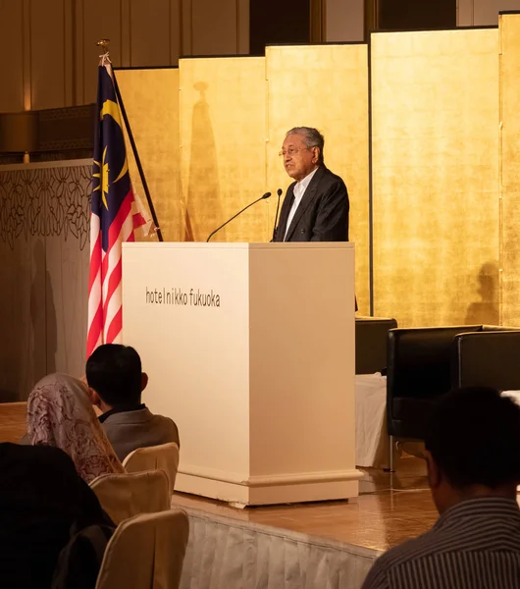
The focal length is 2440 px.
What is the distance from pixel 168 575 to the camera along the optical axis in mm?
4848

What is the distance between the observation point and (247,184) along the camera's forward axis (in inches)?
671

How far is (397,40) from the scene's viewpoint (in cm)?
1436

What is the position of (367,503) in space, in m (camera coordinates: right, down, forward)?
(0.43, 0.83, 9.68)

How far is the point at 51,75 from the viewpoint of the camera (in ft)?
72.1

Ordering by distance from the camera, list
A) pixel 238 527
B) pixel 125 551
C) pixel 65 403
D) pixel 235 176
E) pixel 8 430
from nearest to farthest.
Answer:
1. pixel 125 551
2. pixel 65 403
3. pixel 238 527
4. pixel 8 430
5. pixel 235 176

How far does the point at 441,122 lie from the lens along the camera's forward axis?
14.5m

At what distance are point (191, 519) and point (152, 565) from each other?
4177 millimetres

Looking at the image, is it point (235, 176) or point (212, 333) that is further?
point (235, 176)

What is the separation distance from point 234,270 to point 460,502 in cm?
586

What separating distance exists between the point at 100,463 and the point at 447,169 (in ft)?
29.4

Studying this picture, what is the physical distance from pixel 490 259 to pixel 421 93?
107 centimetres

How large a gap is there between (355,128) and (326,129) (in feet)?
0.66

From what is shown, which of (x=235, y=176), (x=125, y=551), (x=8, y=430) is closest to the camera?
(x=125, y=551)

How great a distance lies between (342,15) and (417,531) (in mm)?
11965

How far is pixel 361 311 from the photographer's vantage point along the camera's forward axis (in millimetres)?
15732

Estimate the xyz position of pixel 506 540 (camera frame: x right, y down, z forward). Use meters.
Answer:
(0.34, 0.34, 3.36)

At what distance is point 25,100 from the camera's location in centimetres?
2184

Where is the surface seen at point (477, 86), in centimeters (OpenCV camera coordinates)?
(128, -122, 1435)

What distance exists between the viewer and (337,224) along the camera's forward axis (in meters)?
11.3

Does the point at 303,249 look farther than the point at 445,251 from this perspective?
No

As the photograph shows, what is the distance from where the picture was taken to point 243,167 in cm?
1708

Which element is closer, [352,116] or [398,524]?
[398,524]
